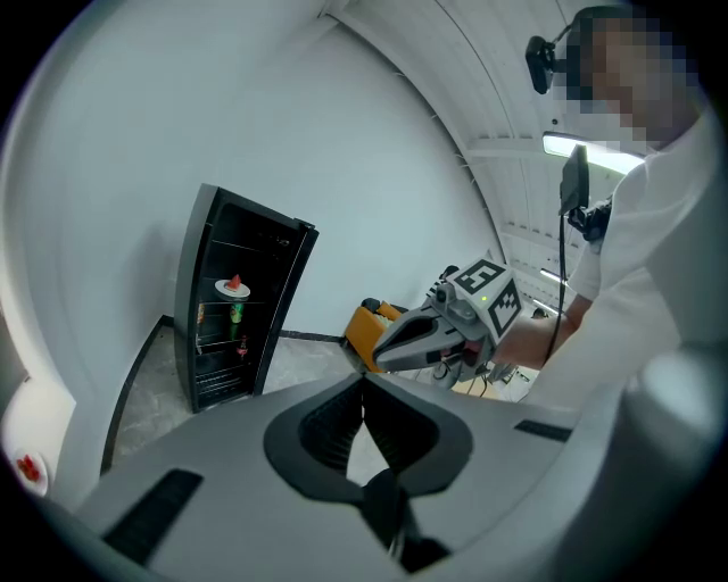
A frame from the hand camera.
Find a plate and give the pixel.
<224, 289>
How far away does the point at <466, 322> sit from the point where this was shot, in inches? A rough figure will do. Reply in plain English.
The range from the camera to the point at <466, 322> is 7 inches.
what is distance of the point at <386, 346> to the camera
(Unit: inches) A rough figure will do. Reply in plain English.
The point at <386, 346> appears at a camera distance of 8 inches.
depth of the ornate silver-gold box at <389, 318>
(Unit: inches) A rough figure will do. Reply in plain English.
I don't see any ornate silver-gold box in this image.
